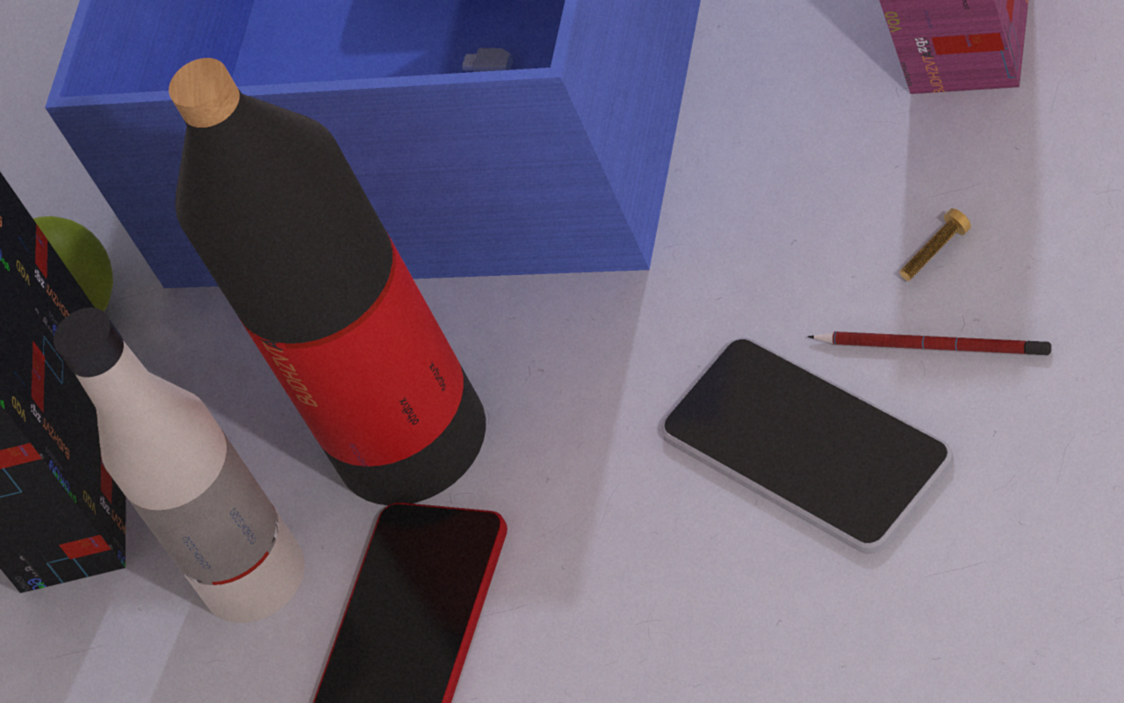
How much distance separates the camera from the bolt at pixel [937, 242]? Answer: Around 1.76 metres.
In the actual world, the bottle at pixel [322, 291] is how far from the plug at pixel [488, 61]? Answer: Close to 0.34 metres.
Would you say the bottle at pixel [322, 291] sits under 4 metres away from the camera? Answer yes or no. Answer: yes
Between the pen at pixel [936, 343] and the bolt at pixel [937, 242], how far is it? Answer: Somewhere around 0.06 metres.
Let me know the depth of the plug at pixel [488, 61]. Answer: Its depth is about 1.93 metres.
